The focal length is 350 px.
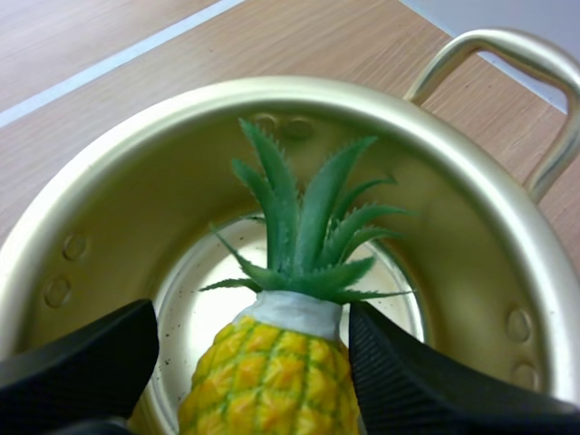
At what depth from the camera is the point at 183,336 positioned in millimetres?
154

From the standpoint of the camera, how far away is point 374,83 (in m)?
0.216

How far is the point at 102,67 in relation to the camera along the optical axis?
226 millimetres

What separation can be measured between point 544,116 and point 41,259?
0.253 meters

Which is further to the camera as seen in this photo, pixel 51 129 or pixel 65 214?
pixel 51 129

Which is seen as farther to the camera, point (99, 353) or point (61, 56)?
point (61, 56)

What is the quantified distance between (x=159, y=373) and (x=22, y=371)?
9.1cm

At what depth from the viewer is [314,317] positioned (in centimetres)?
9.7

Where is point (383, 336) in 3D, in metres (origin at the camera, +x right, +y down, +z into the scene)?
(0.022, 0.028, 0.085)

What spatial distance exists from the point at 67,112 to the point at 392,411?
23.6 centimetres

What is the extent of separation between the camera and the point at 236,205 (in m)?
0.173

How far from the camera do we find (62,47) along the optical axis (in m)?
0.231

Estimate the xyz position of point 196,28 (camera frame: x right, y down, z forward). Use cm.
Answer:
(-6.6, -13.2, 23.8)

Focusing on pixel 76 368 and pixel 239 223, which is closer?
pixel 76 368

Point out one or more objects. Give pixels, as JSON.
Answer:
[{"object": "pineapple", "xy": [273, 372]}]

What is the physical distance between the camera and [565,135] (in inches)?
7.30

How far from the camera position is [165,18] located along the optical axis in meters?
0.241

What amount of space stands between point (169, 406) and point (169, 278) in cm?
5.4
